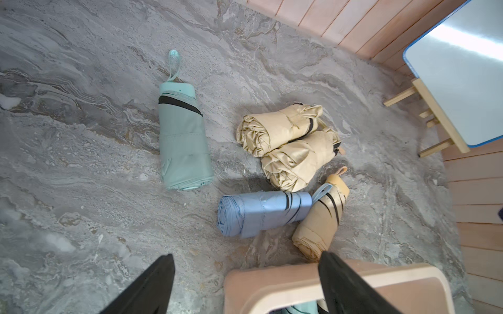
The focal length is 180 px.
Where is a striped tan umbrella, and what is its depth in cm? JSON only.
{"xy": [319, 220], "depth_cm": 29.4}
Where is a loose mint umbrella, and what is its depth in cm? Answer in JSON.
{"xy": [182, 141], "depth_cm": 24.7}
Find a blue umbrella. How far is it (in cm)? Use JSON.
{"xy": [261, 213], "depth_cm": 25.0}
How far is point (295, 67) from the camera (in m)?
0.404
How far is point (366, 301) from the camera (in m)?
0.061
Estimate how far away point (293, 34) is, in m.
0.423
